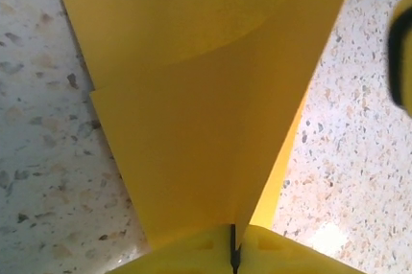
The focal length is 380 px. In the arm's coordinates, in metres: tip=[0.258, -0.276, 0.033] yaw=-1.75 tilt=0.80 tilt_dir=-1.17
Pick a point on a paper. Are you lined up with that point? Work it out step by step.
Paper: pixel (203, 21)
Where the gripper would land, going straight down: (208, 230)
Offset right in the picture ≈ 0.002 m
Offset up in the picture ≈ 0.057 m
Picture right, in the arm's axes = (cos(yaw), sin(yaw)) = (cos(-1.75), sin(-1.75)) = (-0.178, -0.984)
Picture up, in the arm's axes = (-sin(yaw), cos(yaw)) = (0.984, -0.178)
Move = offset right × picture right + offset up × picture up = 0.002 × (-0.178, -0.984) + 0.057 × (0.984, -0.178) = (0.056, -0.012) m
New position = tip + move = (0.258, -0.276) + (0.056, -0.012) = (0.314, -0.288) m
Length of the move = √(0.056² + (-0.012)²) = 0.057 m
Lined up (within 0.02 m)? 0.057 ≥ 0.02, so no
